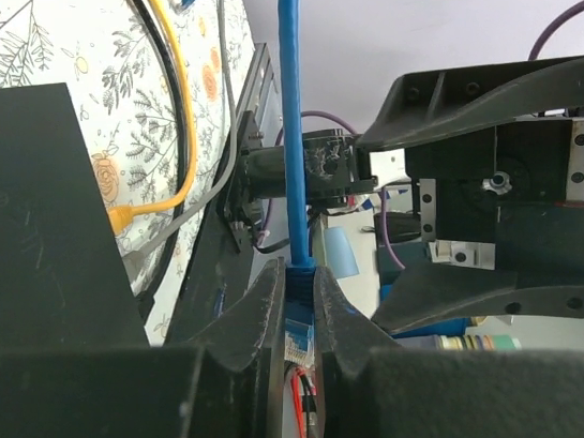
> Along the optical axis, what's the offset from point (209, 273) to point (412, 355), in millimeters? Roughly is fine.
-359mm
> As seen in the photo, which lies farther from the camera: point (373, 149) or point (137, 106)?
Point (137, 106)
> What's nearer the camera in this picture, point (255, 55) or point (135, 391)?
Point (135, 391)
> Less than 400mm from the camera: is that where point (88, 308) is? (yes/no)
Yes
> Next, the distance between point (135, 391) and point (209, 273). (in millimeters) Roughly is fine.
368mm
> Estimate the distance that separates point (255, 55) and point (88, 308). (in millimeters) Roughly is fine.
549mm
